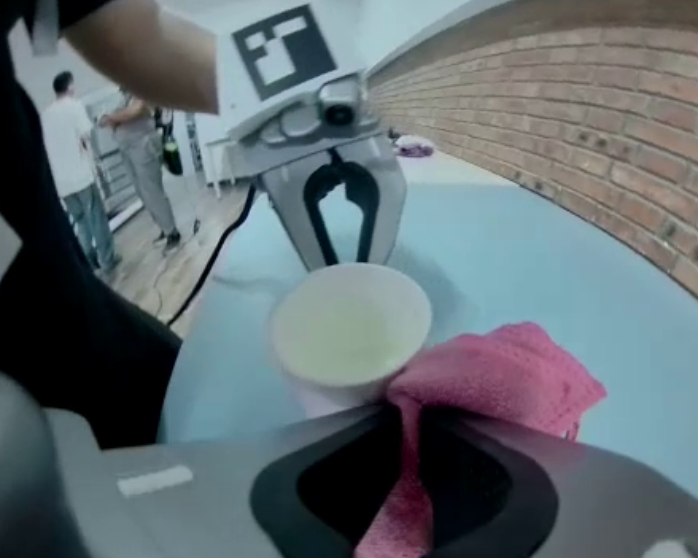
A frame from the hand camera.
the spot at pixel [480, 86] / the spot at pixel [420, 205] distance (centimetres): 78.2
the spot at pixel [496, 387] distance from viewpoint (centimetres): 7.5
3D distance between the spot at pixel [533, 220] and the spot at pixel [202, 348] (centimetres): 60.4
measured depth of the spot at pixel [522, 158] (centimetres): 60.9
